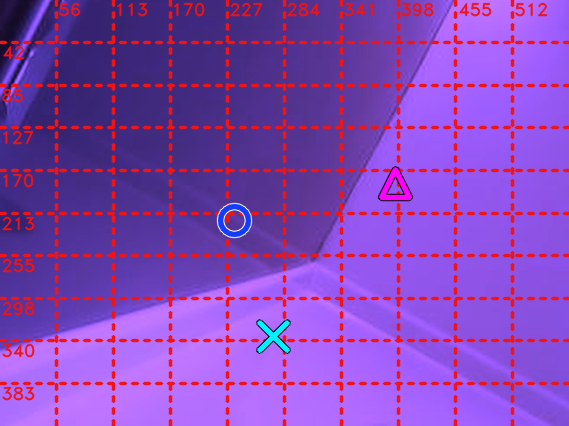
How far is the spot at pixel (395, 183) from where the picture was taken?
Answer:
Measured from the camera, the spot at pixel (395, 183) is 1.39 meters away.
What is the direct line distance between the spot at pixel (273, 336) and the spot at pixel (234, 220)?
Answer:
Taking depth into account, the spot at pixel (273, 336) and the spot at pixel (234, 220) are 0.25 meters apart.
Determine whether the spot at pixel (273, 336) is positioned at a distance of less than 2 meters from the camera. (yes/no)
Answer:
Yes.
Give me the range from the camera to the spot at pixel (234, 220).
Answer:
Relative to the camera, the spot at pixel (234, 220) sits at a depth of 0.88 meters.
